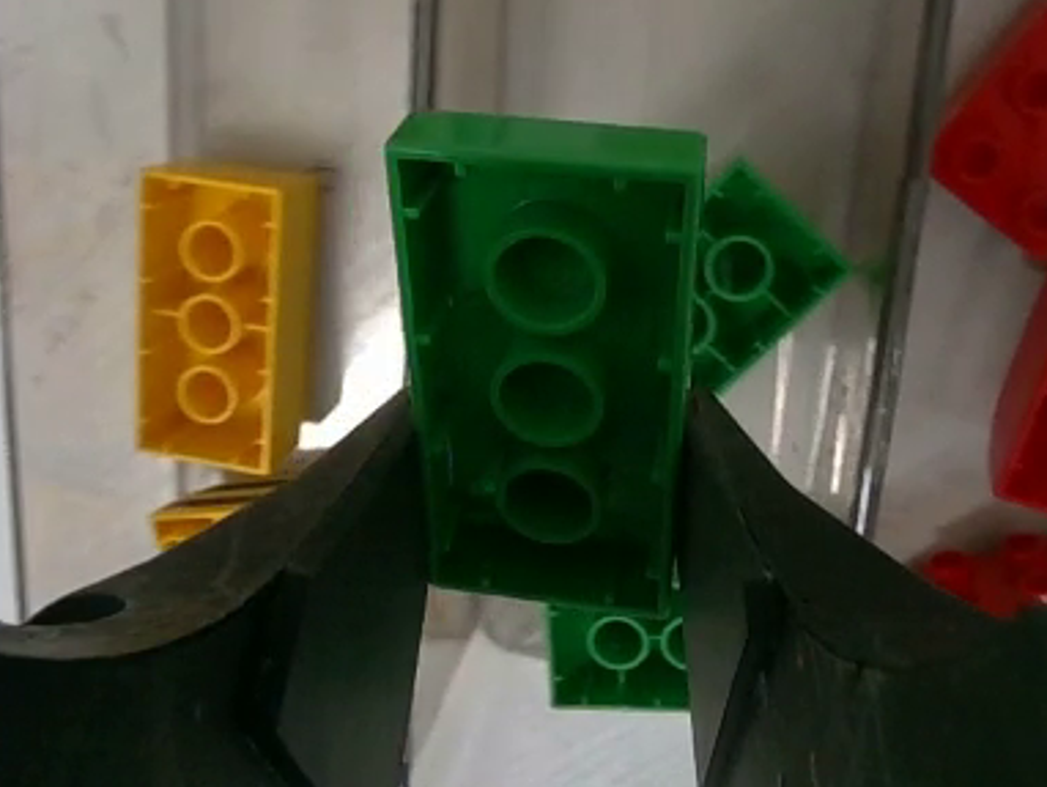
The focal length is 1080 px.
Reading across the image the way English is read, which one comes later, the yellow lego seen at (x=228, y=234) or the green lego seen at (x=612, y=659)?
The green lego.

Suppose a laser rangefinder on the camera measures both. Which reflection returns later, the green brick seen at (x=546, y=234) or the green lego seen at (x=612, y=659)?
The green lego.

If a cursor moved straight across the picture from right to left, would it pass the green brick seen at (x=546, y=234) before the yellow lego seen at (x=228, y=234)?
Yes.

If this photo were converted to a disparity image with closer points shown lighter, which would be lighter, the green lego seen at (x=612, y=659) or the green brick seen at (x=546, y=234)?
The green brick.

